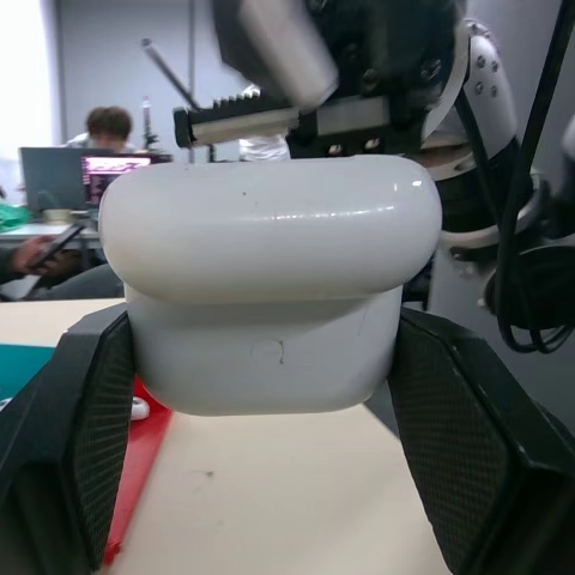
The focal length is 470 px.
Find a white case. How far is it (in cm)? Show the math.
Pixel: (272, 288)
Edges: (125, 292), (406, 281)
Size in pixels = √((406 − 125)² + (292 − 281)²) = 281 px
True size ≈ 4.9 cm
Depth = focal length × true size ÷ size in pixels = 470 × 4.9 ÷ 281 = 8.2 cm
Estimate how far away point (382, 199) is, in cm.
7.4
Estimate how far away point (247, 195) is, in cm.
7.5
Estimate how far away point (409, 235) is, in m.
0.074
